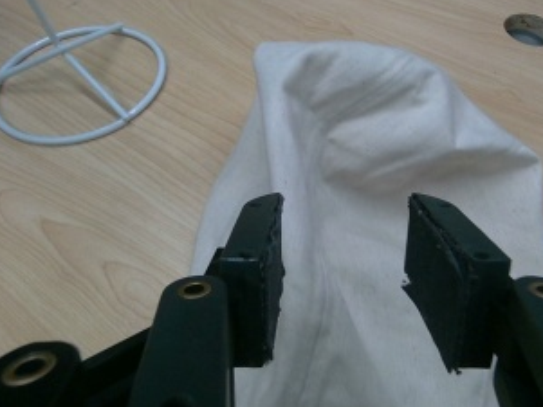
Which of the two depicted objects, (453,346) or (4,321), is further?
(4,321)

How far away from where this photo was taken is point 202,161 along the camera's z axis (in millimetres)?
283

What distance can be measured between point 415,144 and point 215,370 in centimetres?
17.3

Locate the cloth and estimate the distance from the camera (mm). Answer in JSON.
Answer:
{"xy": [381, 146], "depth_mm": 199}

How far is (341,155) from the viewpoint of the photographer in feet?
0.664

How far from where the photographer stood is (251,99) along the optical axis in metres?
0.313

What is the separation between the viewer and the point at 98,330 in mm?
226

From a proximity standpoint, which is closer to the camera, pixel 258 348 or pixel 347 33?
pixel 258 348

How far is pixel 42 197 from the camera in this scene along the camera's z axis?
277mm

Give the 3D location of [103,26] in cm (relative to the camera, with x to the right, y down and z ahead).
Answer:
(-15.2, -16.3, 37.3)

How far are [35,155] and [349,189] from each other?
0.750 ft

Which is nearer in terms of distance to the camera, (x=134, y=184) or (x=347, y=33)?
(x=134, y=184)

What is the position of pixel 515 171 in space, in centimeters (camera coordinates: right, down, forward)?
(14.3, -1.9, 21.6)

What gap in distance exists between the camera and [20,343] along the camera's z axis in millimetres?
226

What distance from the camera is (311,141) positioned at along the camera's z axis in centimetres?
19.4

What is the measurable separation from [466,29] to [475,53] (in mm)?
34

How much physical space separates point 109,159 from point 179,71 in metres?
0.099

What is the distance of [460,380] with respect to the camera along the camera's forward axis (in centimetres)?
18.2
